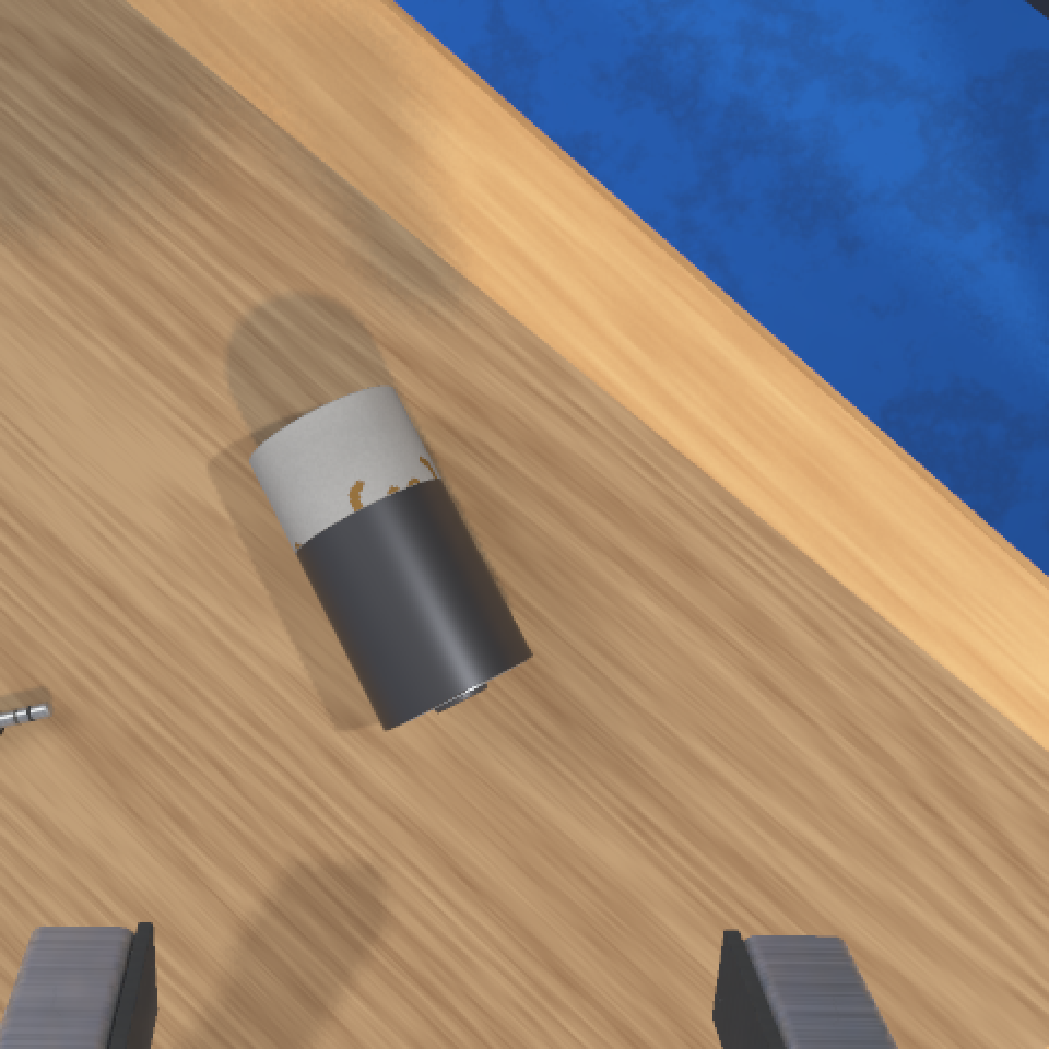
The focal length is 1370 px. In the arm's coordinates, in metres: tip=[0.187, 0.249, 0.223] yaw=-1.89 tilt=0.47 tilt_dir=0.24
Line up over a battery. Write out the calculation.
Battery: at (387, 556)
Spot straight below the gripper: (566, 775)
Error right in the image ≈ -0.030 m
Error up in the image ≈ 0.045 m
Image right, in the arm's axes = (cos(yaw), sin(yaw)) = (cos(-1.89), sin(-1.89)) = (-0.314, -0.949)
Image up, in the arm's axes = (-sin(yaw), cos(yaw)) = (0.949, -0.314)
Move = error right · image right + error up · image up = -0.030 · (-0.314, -0.949) + 0.045 · (0.949, -0.314) = (0.052, 0.014) m
Target = tip + move = (0.187, 0.249) + (0.052, 0.014) = (0.239, 0.263) m
Length of the move = √(0.052² + 0.014²) = 0.054 m
Lined up already (within 0.02 m)? 0.054 ≥ 0.02, so no
